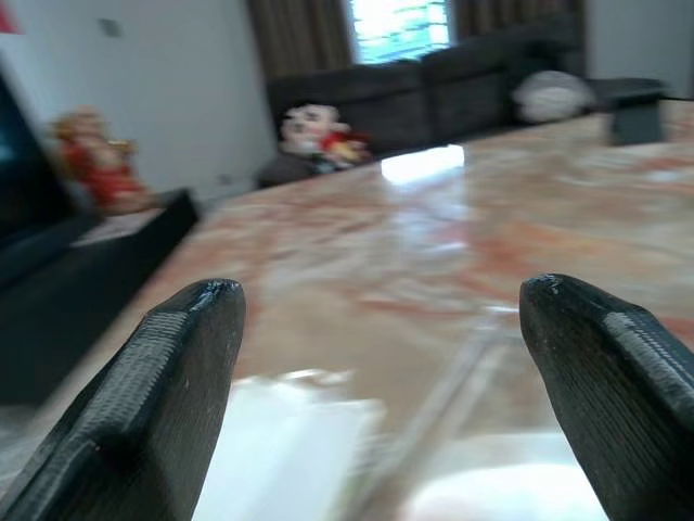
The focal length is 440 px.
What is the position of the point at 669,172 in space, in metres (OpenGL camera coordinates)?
(0.357, 0.098, -0.496)

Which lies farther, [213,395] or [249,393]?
[249,393]

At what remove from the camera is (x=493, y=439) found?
230 mm

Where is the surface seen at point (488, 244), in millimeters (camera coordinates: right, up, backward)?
(133, 14, -431)

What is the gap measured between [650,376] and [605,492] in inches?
0.86

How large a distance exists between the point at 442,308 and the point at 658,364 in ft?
0.950

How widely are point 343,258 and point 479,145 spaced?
47.5 centimetres

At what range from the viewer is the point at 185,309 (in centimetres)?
7.7

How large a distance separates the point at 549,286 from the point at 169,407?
71 millimetres

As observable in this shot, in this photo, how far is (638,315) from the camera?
0.237 feet

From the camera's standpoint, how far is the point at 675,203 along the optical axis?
0.424 meters

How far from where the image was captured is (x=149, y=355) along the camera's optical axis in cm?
6.4

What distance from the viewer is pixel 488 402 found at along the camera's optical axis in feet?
0.826

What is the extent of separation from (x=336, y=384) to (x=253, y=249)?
12.48 inches

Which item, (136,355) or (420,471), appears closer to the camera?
(136,355)

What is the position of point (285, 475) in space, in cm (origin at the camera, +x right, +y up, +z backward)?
(-3.1, -10.4, -21.1)

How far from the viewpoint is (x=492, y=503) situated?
20.0cm

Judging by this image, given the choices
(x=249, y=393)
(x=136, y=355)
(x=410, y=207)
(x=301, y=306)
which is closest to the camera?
(x=136, y=355)

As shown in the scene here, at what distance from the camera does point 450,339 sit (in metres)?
0.312

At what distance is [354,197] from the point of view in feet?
2.375

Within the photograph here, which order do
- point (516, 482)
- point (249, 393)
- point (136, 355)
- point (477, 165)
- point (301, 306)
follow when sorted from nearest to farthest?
point (136, 355)
point (516, 482)
point (249, 393)
point (301, 306)
point (477, 165)
